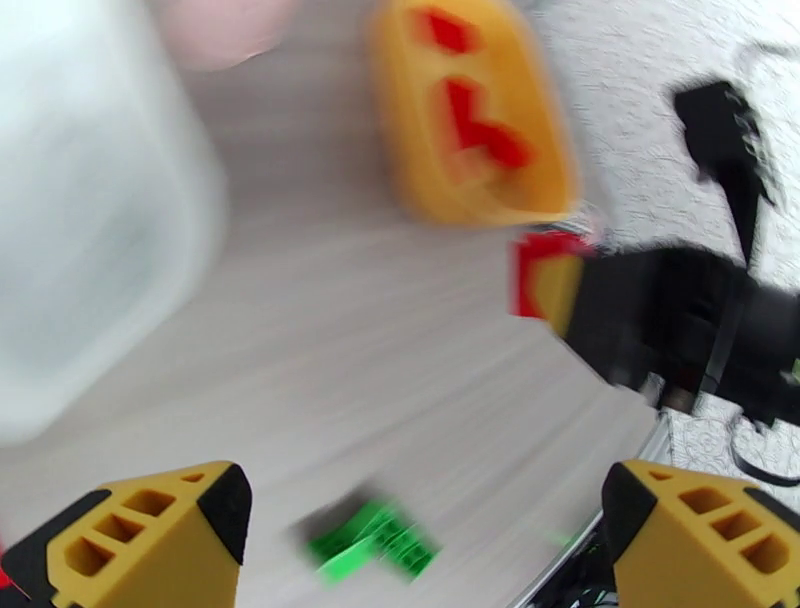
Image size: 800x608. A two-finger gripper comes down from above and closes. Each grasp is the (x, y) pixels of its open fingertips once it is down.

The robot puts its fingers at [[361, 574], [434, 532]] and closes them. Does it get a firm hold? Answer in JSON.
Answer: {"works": true}

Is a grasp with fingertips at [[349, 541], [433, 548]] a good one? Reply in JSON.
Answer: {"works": false, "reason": "finger_hits_object"}

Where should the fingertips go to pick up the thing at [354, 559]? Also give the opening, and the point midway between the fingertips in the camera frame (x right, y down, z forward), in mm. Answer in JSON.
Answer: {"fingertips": [[333, 517], [402, 579]], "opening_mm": 81, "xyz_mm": [-27, 170, 241]}

